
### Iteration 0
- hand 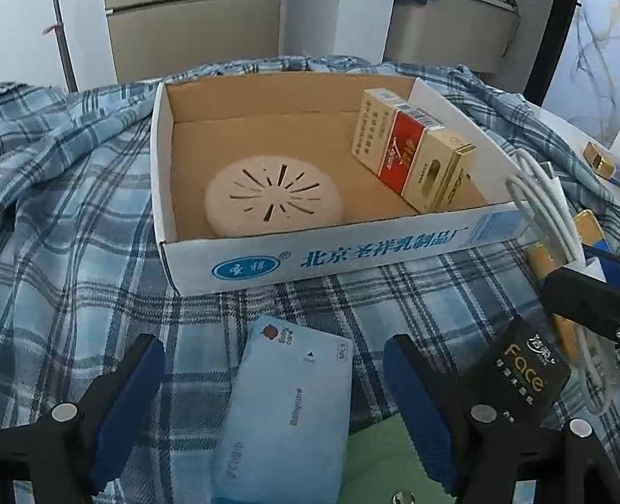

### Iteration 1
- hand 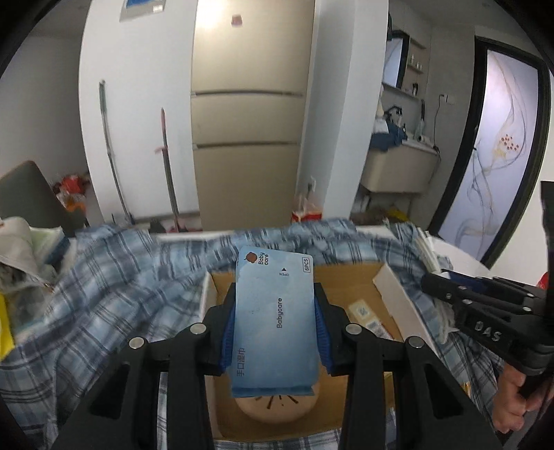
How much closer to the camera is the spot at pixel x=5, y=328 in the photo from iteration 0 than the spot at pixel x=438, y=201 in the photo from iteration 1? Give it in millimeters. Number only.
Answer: 1429
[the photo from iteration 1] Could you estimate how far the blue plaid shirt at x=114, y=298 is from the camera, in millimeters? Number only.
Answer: 204
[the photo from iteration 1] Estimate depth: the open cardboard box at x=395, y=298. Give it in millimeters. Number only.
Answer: 243
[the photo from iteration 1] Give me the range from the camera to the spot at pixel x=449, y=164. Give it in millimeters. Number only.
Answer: 1360
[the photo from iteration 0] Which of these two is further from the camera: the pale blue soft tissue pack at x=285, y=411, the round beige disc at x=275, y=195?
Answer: round beige disc
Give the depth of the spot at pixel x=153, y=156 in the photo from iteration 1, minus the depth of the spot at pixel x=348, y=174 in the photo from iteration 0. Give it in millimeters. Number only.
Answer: 974
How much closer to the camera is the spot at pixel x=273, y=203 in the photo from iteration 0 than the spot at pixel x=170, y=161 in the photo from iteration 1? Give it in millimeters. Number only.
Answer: 1094
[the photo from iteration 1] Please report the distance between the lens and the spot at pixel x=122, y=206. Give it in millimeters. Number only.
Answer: 1350
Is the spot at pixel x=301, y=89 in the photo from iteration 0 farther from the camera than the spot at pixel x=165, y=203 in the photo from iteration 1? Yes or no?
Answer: No
